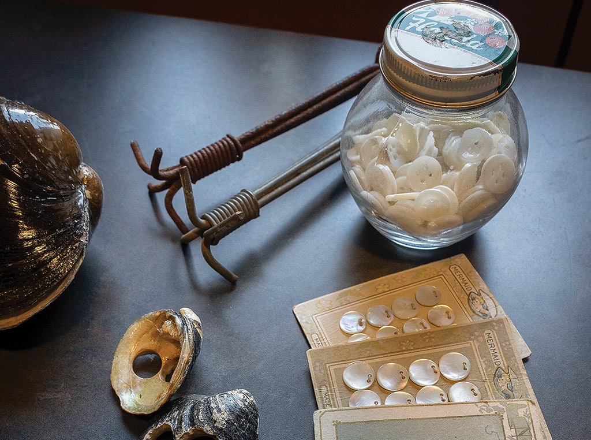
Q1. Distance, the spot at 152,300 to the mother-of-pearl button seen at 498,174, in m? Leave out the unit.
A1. 0.178

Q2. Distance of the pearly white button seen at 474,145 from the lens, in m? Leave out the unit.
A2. 0.457

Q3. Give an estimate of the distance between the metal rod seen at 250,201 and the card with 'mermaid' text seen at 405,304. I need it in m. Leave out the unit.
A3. 0.093

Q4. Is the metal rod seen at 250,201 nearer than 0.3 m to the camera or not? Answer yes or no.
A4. no

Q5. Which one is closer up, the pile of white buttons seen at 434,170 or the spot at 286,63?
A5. pile of white buttons seen at 434,170

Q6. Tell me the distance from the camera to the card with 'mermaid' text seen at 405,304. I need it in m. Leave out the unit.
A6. 0.481

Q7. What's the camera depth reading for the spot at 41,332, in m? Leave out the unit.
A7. 0.475

